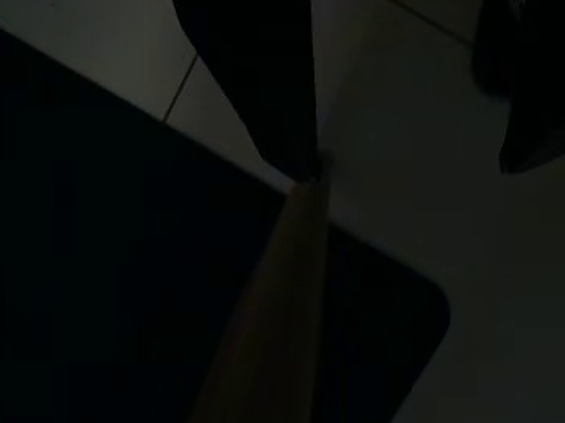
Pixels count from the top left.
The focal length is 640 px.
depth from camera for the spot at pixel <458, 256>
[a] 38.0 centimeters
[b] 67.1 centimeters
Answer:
[b] 67.1 centimeters
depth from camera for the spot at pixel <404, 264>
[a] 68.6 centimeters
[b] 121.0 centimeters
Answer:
[a] 68.6 centimeters
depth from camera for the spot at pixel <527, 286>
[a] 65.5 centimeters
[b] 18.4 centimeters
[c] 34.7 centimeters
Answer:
[a] 65.5 centimeters
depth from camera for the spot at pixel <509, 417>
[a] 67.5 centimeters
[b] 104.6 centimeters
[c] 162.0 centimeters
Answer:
[a] 67.5 centimeters
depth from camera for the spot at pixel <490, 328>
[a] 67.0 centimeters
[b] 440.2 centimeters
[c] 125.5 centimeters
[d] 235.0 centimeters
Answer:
[a] 67.0 centimeters
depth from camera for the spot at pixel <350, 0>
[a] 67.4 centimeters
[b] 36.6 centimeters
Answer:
[a] 67.4 centimeters
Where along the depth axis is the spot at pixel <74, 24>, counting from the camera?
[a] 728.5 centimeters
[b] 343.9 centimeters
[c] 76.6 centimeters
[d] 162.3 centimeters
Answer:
[c] 76.6 centimeters
